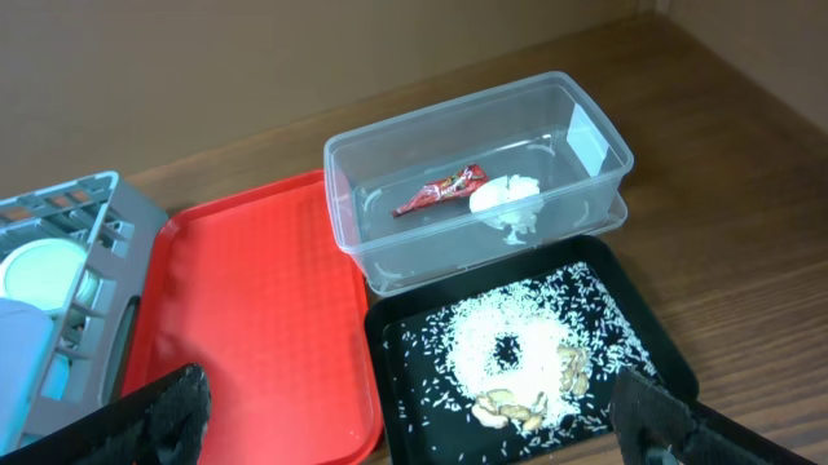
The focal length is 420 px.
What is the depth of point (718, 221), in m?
0.468
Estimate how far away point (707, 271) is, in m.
0.437
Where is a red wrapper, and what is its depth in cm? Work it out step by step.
Location: (453, 187)
Edges: (392, 214), (484, 173)
Span in the image = sqrt((484 - 392)**2 + (214 - 173)**2) = 101 px
Actual span ~ 13.3 cm
Distance = focal length * actual span / span in the image = 420 * 13.3 / 101 = 55.3 cm
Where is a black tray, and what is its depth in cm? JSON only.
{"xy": [461, 437], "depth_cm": 39.3}
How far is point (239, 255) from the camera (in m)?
0.580
